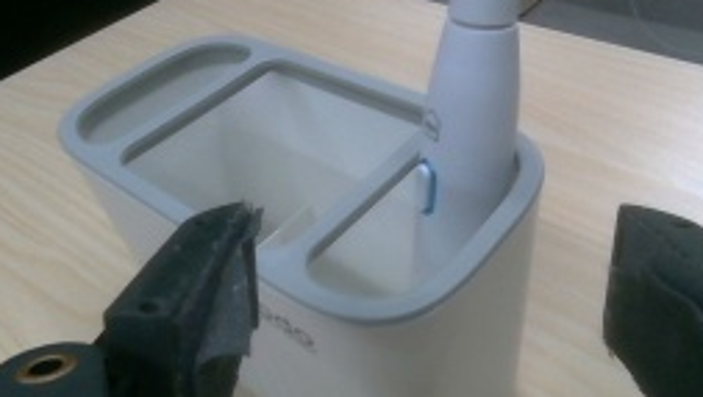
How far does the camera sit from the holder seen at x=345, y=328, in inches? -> 5.0 in
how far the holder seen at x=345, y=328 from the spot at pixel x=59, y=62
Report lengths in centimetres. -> 43.9 cm
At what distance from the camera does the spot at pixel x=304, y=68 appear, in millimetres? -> 207 mm
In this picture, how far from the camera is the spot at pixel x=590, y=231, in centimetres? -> 28.0 cm
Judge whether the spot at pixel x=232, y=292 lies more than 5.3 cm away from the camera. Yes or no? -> Yes
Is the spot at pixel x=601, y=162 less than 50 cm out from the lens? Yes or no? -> Yes
